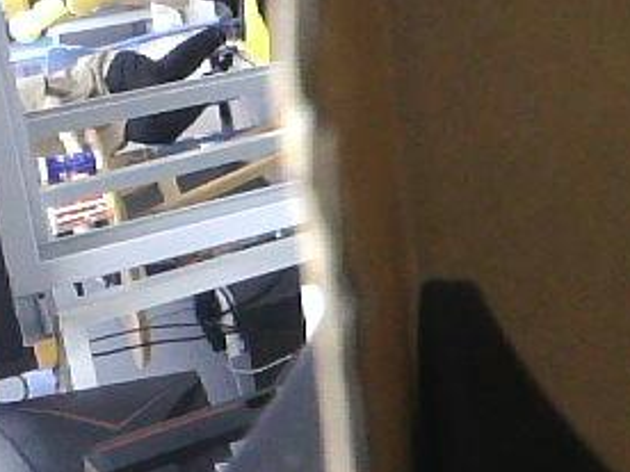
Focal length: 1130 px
Let me know whether pixel <462, 395> is farther from the camera than 200 millimetres.
No.
Looking at this photo, would you say pixel <7, 256> is nearer to the camera than pixel <336, 322>?
No.
Give the depth of pixel <448, 381> relative to the camera. Answer in millimeters. Roughly is fine. Number only.
96
What's the distance from my viewpoint to pixel <414, 343>? Answer in millimeters. Roughly is fine. Number only.
109
Length of the straight line joining pixel <336, 322> and pixel <448, 381>? Answer in millimeters. Roughly is fine. Number only.
12
